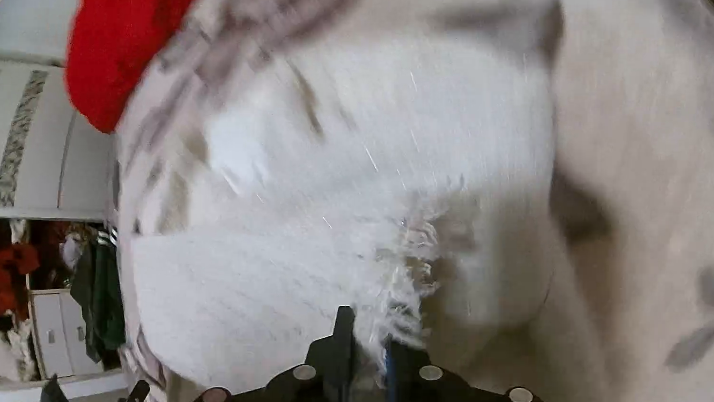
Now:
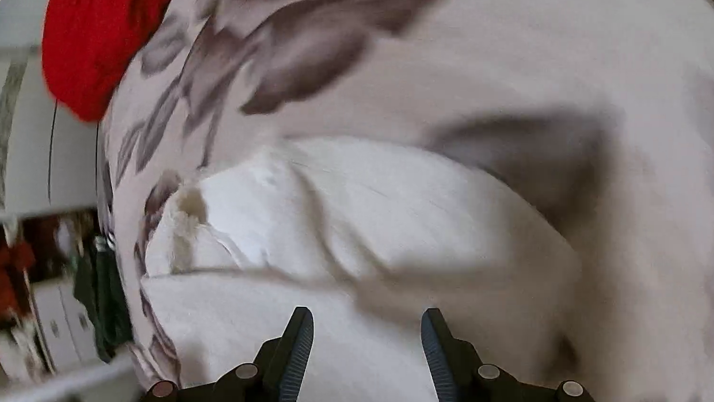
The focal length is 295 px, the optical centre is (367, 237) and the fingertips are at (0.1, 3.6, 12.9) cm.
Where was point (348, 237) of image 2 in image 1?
[337, 112]
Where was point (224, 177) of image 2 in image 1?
[227, 112]
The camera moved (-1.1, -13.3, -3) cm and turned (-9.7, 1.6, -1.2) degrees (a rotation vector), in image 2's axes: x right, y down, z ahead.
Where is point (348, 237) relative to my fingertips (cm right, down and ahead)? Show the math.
Same point in image 1: (337, 112)
Lens distortion: small
Without the rotation = (337, 112) rotated by (9.7, -1.6, 1.2) degrees = (329, 47)
Disparity in y = 47 - 237 = -190 px
Pixels from centre = 47 - 237 = -190 px
Depth = (focal length × move down - pixels from centre × move ahead) / disparity = (295 × (-13.3) - (-190) × (-3)) / (-190) = (-3923.5 - 570) / (-190) = -4493.5 / (-190) = 23.6 cm
Right of the camera = (x - centre x) × depth / focal length = (348 - 367) × 23.6 / 295 = -1.5 cm
Down from the camera = (y - centre y) × depth / focal length = (237 - 237) × 23.6 / 295 = 0.0 cm
Offset = (right, down, depth) - fingertips = (-1.5, 0.0, 23.6) - (0.1, 3.6, 12.9) = (-1.6, -3.6, 10.7) cm
Between the fingers? no
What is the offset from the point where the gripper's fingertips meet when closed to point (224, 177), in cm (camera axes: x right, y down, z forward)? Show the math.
Same point in image 1: (227, 112)
Lens distortion: too large to triangulate
Estimated depth ≈ 30.1 cm
Right of the camera ≈ -16.2 cm
Down from the camera ≈ -6.7 cm
Offset = (right, down, depth) - fingertips = (-16.2, -6.7, 30.1) - (0.1, 3.6, 12.9) = (-16.3, -10.3, 17.2) cm
Between the fingers? no
